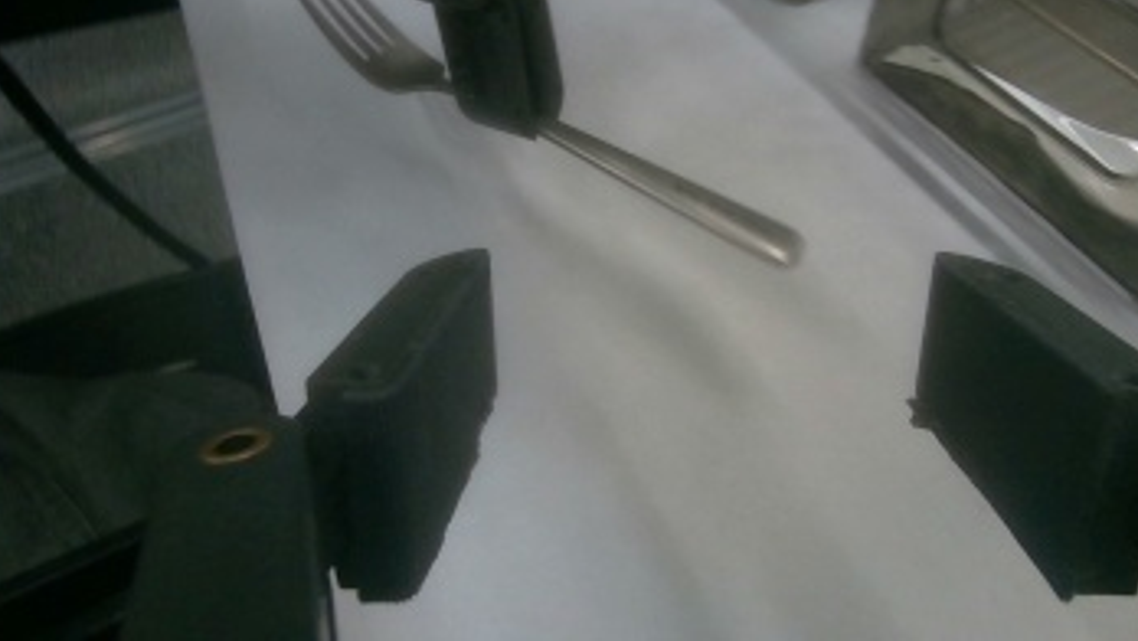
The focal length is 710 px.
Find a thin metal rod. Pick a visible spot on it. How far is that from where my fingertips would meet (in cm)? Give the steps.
Where the fingertips would meet: at (699, 290), depth ~ 11.2 cm
Thin metal rod: at (727, 220), depth ~ 19.5 cm
Ahead = object depth - fingertip depth = 19.5 - 11.2 = 8.3 cm
Right of the fingertips ~ 1.4 cm
Down from the fingertips ~ -1.4 cm
Total distance = sqrt(ahead**2 + right**2 + down**2) = sqrt(8.3**2 + 1.4**2 + (-1.4)**2) = 8.5 cm
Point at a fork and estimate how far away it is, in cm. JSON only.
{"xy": [380, 53], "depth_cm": 25.3}
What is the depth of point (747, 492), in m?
0.185
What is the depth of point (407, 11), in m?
0.308
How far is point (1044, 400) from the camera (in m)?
0.076
